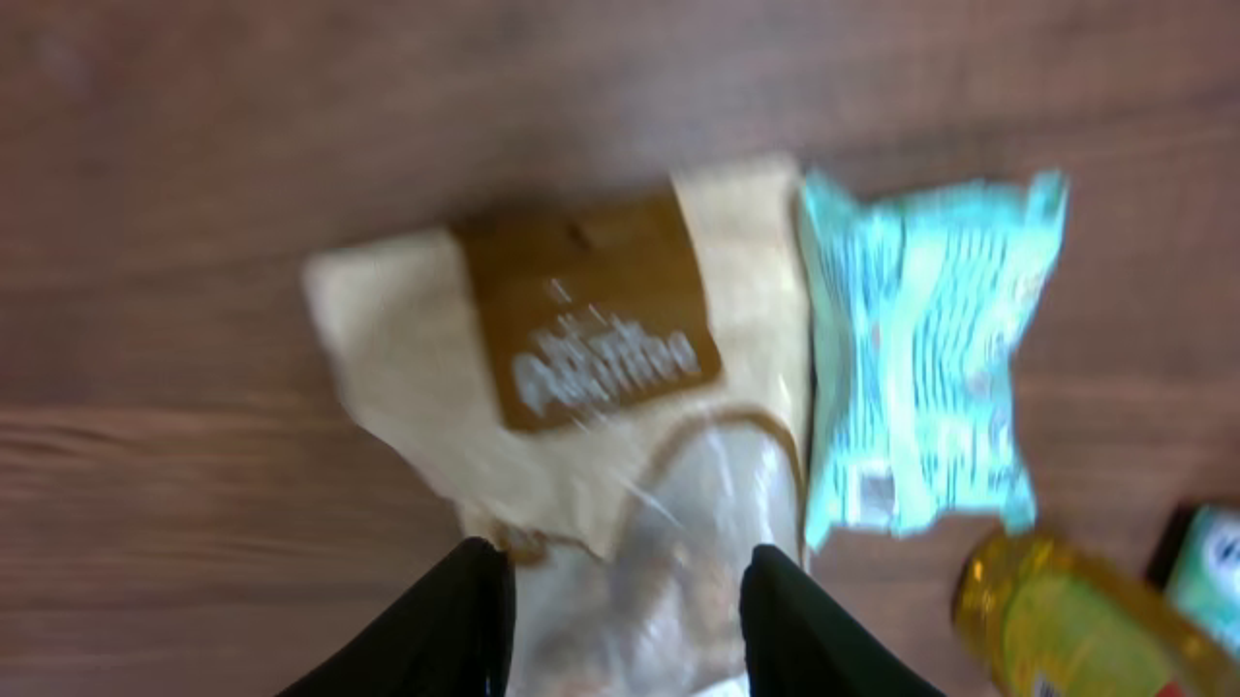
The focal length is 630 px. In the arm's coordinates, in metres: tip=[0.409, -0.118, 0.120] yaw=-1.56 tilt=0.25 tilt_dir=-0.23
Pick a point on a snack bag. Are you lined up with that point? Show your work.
Snack bag: pixel (927, 262)
Spot straight below the gripper: (601, 406)
Error right in the picture ~ 0.094 m
Error up in the picture ~ 0.040 m
Picture right, in the arm's axes = (cos(yaw), sin(yaw)) = (cos(-1.56), sin(-1.56)) = (0.011, -1.000)
Picture up, in the arm's axes = (-sin(yaw), cos(yaw)) = (1.000, 0.011)
Move = error right * picture right + error up * picture up = 0.094 * (0.011, -1.000) + 0.040 * (1.000, 0.011) = (0.041, -0.094) m
New position = tip + move = (0.409, -0.118) + (0.041, -0.094) = (0.450, -0.212) m
Length of the move = sqrt(0.041**2 + (-0.094)**2) = 0.103 m
Lined up (within 0.02 m)? 0.103 >= 0.02, so no
